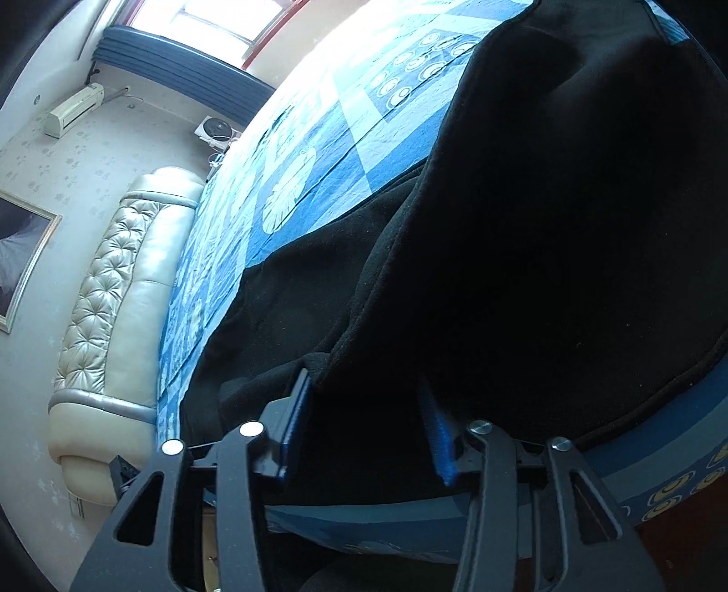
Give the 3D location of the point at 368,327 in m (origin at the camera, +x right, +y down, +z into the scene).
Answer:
(0.000, 0.007, 0.090)

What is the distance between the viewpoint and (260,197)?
0.43m

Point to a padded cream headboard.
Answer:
(109, 292)

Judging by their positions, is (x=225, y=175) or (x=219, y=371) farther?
(x=225, y=175)

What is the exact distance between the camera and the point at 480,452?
6.3cm

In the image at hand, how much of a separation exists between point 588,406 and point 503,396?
0.118 feet

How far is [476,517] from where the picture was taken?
0.143 feet

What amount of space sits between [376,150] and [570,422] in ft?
0.78

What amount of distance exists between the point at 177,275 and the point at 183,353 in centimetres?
74.8

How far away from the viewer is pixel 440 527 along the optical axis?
10.1cm

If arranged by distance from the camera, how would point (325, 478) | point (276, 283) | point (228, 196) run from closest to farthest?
point (325, 478), point (276, 283), point (228, 196)

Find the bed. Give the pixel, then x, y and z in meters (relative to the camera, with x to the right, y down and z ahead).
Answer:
(319, 150), at (-0.061, -0.195, 0.311)

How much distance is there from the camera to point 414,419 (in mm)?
116

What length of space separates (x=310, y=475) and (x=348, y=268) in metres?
0.13

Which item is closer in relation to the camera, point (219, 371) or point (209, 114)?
point (219, 371)

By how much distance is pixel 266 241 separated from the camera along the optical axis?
0.33 meters

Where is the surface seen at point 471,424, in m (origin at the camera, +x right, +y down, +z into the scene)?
(0.030, 0.034, 0.071)

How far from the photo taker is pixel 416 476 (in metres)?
0.11

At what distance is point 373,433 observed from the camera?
0.399ft
